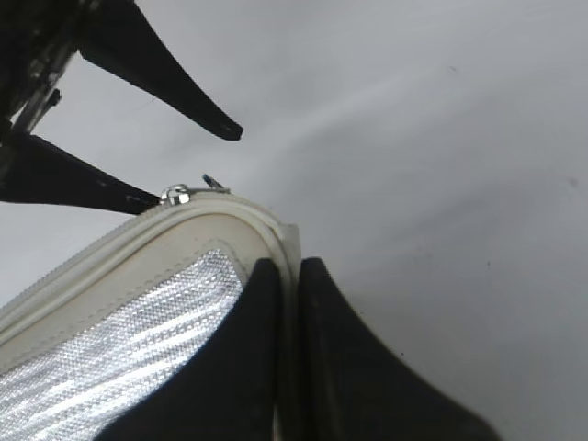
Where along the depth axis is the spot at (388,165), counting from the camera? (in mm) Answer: 244 mm or so.
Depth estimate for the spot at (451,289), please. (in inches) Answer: 8.3 in or so.
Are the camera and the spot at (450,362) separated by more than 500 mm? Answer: No.
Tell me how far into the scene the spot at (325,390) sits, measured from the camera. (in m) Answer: Depth: 0.066 m.
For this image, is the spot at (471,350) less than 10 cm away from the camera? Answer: No.
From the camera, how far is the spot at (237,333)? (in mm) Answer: The camera is 83 mm from the spot at (237,333).
